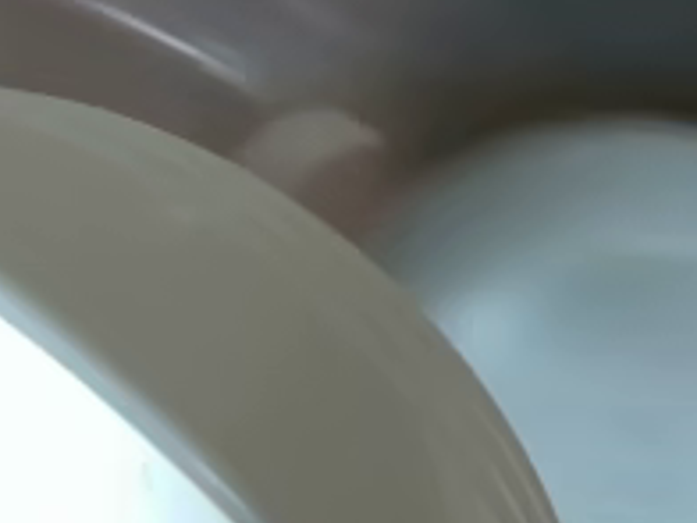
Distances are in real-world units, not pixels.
point 506,101 / point 488,16 distance - 1.8 centimeters.
depth of point 428,147 - 24.1 centimeters.
measured distance point 432,112 to point 332,193 - 2.7 centimeters.
point 428,140 to point 396,65 straight line - 1.7 centimeters.
depth to point 432,112 - 24.1 centimeters.
point 506,101 camera depth - 23.5 centimeters.
